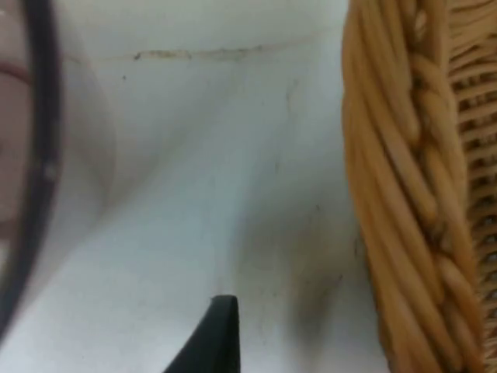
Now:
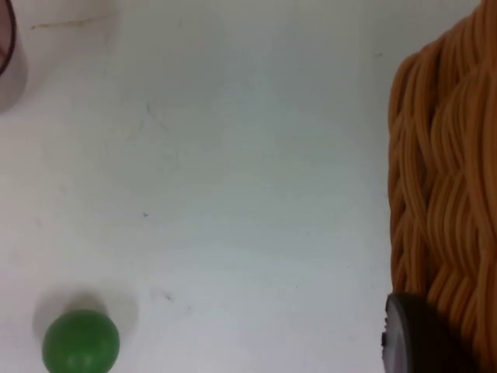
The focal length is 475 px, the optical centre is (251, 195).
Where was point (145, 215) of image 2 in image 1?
out of view
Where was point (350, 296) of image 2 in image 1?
out of view
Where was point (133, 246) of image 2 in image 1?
out of view
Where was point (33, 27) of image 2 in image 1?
[146, 52]
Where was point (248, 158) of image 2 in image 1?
out of view
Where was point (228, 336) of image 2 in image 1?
out of view
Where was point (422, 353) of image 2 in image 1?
on the gripper
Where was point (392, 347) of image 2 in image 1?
on the gripper
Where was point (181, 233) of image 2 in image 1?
out of view
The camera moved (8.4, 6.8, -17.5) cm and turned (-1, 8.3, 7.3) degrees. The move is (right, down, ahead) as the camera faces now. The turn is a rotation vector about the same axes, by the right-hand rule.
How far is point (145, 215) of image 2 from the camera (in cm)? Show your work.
Match in image 1: out of view, so can't triangulate
Depth by eye ≈ 32.3 cm
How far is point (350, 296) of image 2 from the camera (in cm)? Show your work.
Match in image 1: out of view, so can't triangulate
Depth by eye ≈ 38.1 cm
